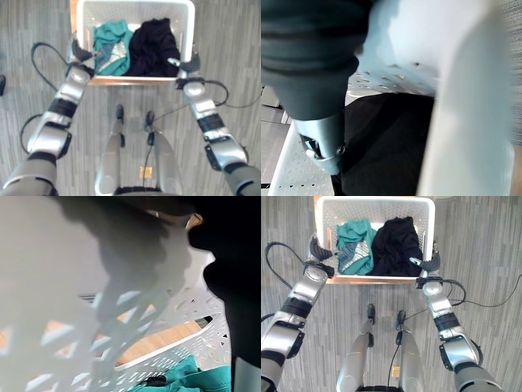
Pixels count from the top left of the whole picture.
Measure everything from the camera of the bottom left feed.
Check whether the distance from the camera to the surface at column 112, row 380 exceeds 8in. No
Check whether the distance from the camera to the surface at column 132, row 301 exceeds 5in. No
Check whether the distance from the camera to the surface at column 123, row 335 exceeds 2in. Yes
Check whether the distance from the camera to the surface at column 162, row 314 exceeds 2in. Yes
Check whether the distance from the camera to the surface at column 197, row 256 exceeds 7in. No
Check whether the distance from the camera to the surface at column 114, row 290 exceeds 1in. Yes
